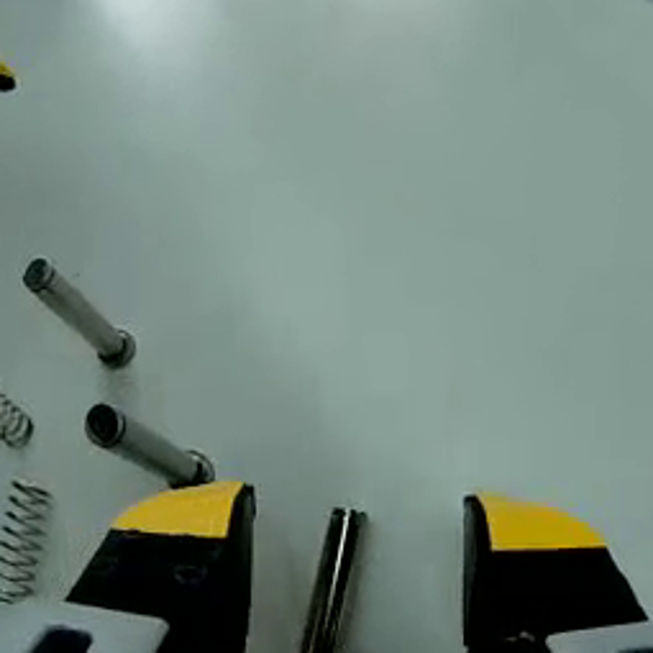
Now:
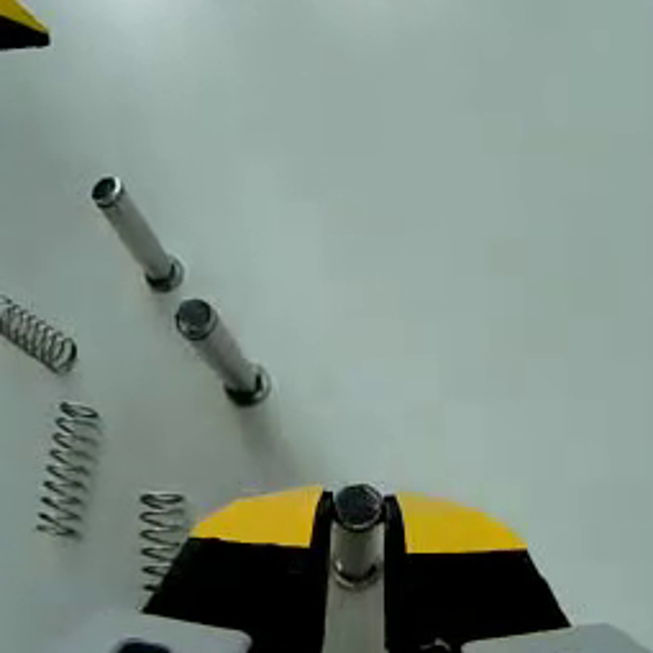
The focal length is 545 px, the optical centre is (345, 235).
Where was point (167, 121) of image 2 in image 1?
[135, 177]
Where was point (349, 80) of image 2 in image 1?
[324, 128]
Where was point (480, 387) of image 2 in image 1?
[444, 486]
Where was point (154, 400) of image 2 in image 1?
[104, 481]
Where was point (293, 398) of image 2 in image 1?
hidden
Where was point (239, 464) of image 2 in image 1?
hidden
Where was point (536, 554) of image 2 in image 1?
out of view
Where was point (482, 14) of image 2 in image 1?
[474, 45]
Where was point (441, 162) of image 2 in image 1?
[418, 221]
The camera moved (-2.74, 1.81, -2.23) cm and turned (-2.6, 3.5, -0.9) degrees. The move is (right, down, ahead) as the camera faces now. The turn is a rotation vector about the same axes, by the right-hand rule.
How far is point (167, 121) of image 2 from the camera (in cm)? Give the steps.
Same point in image 1: (135, 177)
Lens distortion: too large to triangulate
Estimated depth: about 27.6 cm
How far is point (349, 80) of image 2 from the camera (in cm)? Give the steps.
Same point in image 1: (324, 128)
Lens distortion: small
Without the rotation = (324, 128) rotated by (2.6, -3.5, 0.9) degrees = (292, 101)
Shift in x = 292 - 349 = -57 px
Pixels from centre = 292 - 345 = -53 px
Depth = (focal length * move right - pixels from centre * move ahead) / shift = (545 * (-2.74) - (-53) * (-2.23)) / (-57) = (-1493.3 - 118.19) / (-57) = -1611.49 / (-57) = 28.3 cm
